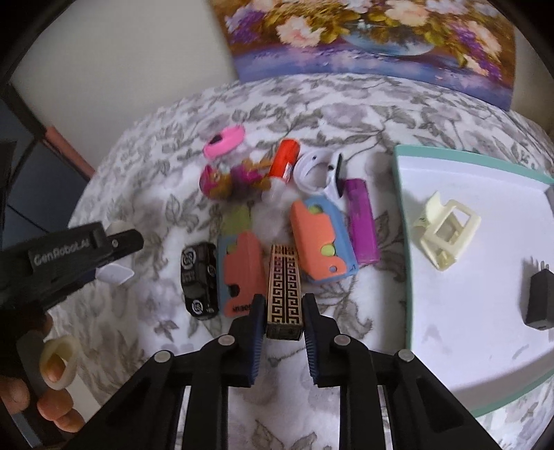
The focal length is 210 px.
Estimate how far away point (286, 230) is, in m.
0.189
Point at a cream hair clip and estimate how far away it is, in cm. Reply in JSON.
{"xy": [447, 235], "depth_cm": 13.5}
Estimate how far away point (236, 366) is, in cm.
6.7
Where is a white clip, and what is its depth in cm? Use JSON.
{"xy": [319, 170], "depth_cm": 20.6}
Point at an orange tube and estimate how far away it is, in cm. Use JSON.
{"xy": [286, 159], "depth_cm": 19.6}
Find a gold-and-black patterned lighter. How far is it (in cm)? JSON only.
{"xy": [285, 289], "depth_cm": 12.4}
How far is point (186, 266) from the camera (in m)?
0.171
